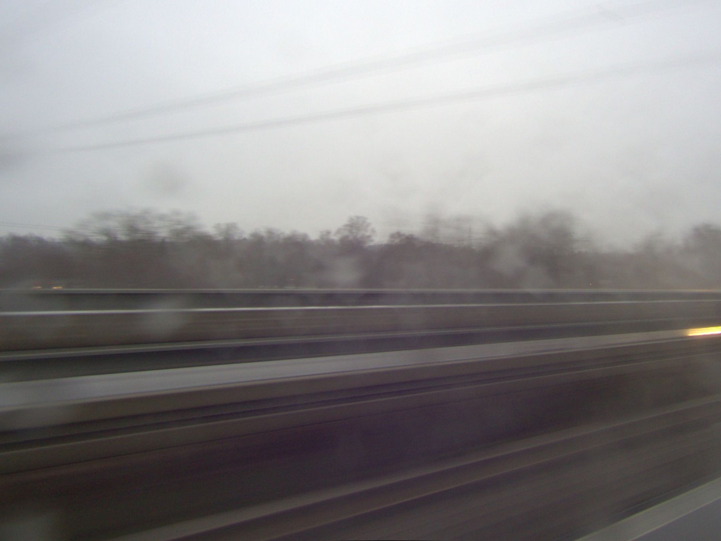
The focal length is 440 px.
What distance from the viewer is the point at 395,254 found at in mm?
28460

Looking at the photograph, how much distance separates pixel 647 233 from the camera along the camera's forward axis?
35029 millimetres

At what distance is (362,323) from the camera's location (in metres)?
3.32

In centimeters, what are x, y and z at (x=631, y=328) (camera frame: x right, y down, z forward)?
(438, 89, 687)

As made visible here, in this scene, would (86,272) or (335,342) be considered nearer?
(86,272)

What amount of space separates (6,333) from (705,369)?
24.6ft

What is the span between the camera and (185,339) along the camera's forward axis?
2734 millimetres

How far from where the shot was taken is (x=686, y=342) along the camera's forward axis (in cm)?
502

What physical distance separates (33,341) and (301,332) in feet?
4.65

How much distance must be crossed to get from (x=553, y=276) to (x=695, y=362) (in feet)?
78.7

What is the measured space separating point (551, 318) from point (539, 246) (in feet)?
89.4

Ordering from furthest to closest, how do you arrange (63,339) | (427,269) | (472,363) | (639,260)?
(639,260)
(427,269)
(472,363)
(63,339)

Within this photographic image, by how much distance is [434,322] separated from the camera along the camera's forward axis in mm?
3559

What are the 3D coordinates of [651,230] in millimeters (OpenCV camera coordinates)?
(23881, -3172, 34797)

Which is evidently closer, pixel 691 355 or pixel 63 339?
pixel 63 339

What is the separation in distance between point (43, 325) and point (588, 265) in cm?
3361

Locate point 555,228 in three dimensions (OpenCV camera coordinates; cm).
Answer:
(1370, -283, 3020)

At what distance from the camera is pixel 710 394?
510 centimetres

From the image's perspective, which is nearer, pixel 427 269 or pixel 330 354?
pixel 330 354

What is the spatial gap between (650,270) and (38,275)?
135 ft

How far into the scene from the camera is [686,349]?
5.11m

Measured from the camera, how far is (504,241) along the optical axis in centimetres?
2740

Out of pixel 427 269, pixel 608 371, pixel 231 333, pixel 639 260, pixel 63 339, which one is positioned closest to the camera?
pixel 63 339
